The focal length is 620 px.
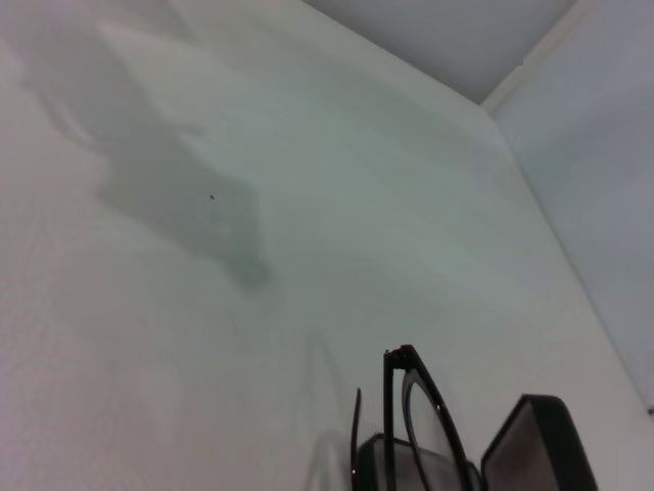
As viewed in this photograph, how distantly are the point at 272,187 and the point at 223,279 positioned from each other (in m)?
0.095

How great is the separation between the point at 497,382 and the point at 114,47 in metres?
0.320

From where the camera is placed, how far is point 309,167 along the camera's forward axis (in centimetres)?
43.0

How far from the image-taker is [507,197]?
2.034 feet

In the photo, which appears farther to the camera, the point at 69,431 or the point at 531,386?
the point at 531,386

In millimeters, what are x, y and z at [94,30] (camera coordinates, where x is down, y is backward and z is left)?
(-134, -386, 148)

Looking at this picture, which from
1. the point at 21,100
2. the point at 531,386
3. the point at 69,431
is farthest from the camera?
the point at 531,386

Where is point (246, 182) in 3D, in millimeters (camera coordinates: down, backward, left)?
(-39, -376, 53)

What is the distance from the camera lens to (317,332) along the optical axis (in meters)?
0.329

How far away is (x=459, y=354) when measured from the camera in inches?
15.49

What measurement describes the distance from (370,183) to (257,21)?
7.36 inches

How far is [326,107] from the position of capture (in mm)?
506

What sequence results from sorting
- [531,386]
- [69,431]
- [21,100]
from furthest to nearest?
[531,386], [21,100], [69,431]

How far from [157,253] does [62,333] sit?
6.6 centimetres

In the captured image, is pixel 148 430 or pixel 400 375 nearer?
pixel 148 430

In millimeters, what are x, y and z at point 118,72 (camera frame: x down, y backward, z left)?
(-105, -373, 129)

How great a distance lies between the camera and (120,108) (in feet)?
1.154

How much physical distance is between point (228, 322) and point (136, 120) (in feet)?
0.451

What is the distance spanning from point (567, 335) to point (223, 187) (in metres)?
0.311

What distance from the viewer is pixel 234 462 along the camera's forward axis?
25.2 centimetres

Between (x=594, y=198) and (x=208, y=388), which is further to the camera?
(x=594, y=198)

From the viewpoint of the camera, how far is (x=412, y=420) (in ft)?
1.095

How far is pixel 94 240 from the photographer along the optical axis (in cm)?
28.3
